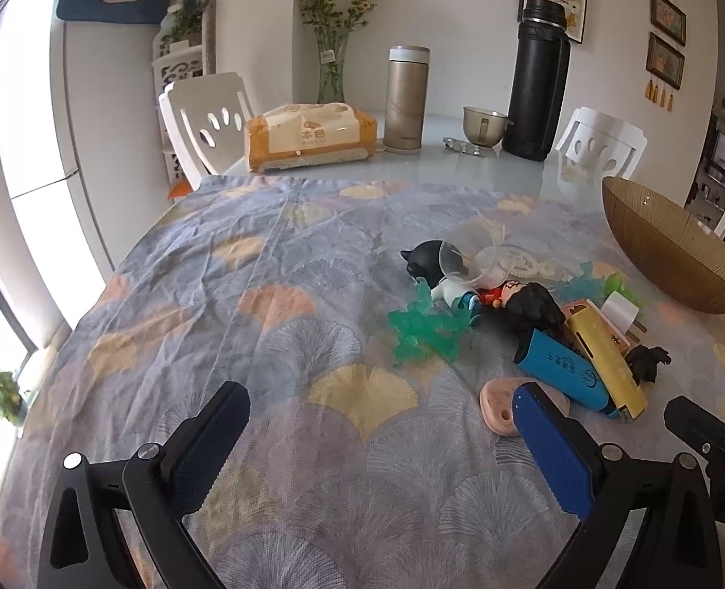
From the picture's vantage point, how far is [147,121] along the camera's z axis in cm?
77.2

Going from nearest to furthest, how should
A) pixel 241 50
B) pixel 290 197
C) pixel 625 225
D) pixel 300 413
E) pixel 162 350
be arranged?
pixel 300 413 → pixel 162 350 → pixel 625 225 → pixel 290 197 → pixel 241 50

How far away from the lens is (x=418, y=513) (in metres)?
0.113

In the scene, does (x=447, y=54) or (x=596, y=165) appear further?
(x=447, y=54)

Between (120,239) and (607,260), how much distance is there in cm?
119.9

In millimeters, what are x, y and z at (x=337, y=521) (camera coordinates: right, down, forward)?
(-12, 97, 110)

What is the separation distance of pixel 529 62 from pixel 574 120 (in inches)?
19.25

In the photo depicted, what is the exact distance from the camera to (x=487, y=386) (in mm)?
153

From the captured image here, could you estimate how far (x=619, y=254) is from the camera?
29.1 cm

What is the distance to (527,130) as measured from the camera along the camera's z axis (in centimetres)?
54.4

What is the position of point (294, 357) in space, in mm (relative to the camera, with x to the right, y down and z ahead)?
(-39, 36, 178)

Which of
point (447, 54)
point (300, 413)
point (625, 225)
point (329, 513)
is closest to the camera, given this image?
point (329, 513)

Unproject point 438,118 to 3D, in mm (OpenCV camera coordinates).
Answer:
(237, -564, 879)

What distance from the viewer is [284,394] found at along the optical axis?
0.159 m

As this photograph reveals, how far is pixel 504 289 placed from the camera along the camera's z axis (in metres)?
0.187

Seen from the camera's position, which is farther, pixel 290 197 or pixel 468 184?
pixel 468 184

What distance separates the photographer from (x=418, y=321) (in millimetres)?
183

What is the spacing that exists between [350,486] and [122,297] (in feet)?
0.755

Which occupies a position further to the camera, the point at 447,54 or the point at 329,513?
the point at 447,54

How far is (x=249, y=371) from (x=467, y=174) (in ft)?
1.389

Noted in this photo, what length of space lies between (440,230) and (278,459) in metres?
0.246

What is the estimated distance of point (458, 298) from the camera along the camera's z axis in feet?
0.621

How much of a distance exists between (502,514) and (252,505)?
4.47 inches
